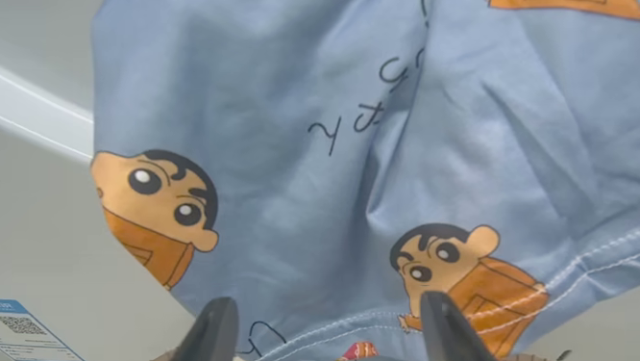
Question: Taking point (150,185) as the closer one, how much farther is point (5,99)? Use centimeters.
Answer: ~5.5 cm.

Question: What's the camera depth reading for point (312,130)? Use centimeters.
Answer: ~14.1 cm.

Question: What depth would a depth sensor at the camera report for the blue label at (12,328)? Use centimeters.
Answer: ~31.7 cm.

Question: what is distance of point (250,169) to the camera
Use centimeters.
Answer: ~14.4 cm.

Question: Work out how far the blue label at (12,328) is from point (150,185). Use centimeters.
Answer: ~26.8 cm.

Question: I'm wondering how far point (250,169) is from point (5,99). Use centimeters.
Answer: ~11.9 cm.

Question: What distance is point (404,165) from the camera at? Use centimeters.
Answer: ~14.0 cm.

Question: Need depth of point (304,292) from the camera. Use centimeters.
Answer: ~16.3 cm.

